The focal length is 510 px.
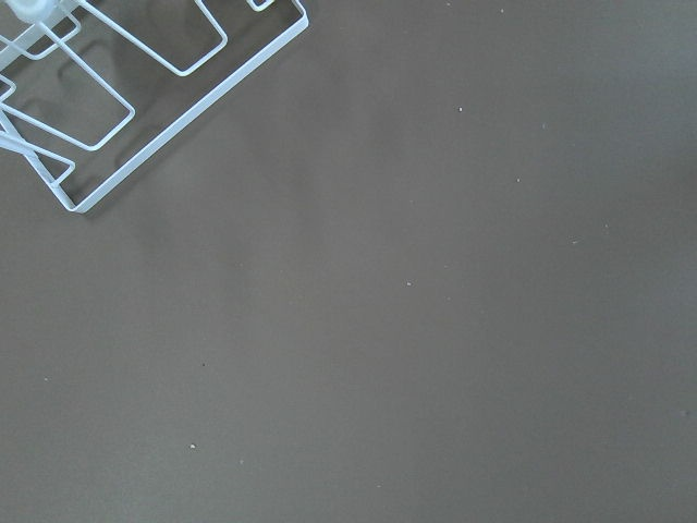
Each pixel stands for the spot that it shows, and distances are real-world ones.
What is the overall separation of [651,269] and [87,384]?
0.423m

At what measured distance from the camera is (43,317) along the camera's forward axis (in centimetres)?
37.7

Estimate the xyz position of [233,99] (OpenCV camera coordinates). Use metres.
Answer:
(-0.086, -0.123, 0.377)

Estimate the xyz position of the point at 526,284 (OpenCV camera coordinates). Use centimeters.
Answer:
(12.9, 1.5, 36.7)

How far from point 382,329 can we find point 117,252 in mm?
205

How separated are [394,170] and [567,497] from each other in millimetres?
266

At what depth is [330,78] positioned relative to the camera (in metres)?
0.373

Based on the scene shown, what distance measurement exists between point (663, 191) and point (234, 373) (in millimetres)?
341

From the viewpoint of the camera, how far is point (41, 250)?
0.378 m

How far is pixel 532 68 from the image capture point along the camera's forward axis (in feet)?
1.213

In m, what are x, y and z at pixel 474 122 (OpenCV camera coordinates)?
(0.091, -0.103, 0.369)

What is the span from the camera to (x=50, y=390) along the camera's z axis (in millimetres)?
375

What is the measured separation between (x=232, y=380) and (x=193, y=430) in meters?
0.047

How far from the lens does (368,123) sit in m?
0.371

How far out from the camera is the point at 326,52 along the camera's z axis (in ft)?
1.229

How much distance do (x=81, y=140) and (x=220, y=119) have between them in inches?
4.26

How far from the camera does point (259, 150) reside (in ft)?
1.228

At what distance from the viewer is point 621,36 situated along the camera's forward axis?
1.221ft
